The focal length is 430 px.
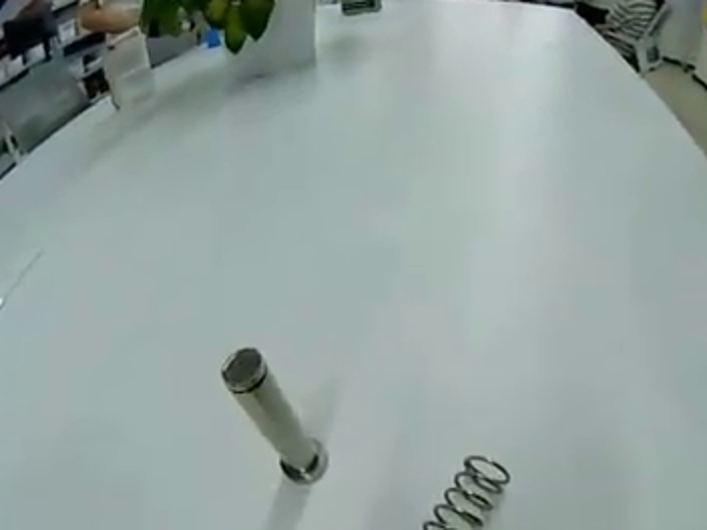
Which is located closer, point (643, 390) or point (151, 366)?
point (643, 390)

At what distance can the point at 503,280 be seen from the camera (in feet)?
0.611

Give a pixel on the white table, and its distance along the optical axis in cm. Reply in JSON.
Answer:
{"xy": [487, 217], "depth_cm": 22.5}

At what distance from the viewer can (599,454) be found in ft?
0.378

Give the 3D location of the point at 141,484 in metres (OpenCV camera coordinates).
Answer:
(-0.090, 0.079, 0.139)

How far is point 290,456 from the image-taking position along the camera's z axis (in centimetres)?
12.3

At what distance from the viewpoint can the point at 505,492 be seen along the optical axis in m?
0.114

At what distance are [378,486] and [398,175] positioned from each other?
0.199 metres

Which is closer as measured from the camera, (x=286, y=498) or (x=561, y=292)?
(x=286, y=498)

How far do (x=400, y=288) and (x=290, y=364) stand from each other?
60mm

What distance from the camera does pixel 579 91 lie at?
0.401 meters

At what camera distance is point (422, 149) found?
300 mm

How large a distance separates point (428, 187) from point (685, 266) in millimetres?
157

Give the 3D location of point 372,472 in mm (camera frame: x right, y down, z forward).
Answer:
(4, 68, 128)

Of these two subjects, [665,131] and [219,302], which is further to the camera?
[665,131]

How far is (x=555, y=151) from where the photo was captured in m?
0.282

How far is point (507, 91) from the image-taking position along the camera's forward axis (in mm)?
397

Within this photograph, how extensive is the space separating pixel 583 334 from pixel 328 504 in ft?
0.398

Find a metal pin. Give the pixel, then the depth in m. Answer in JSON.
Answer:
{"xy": [270, 416], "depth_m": 0.108}
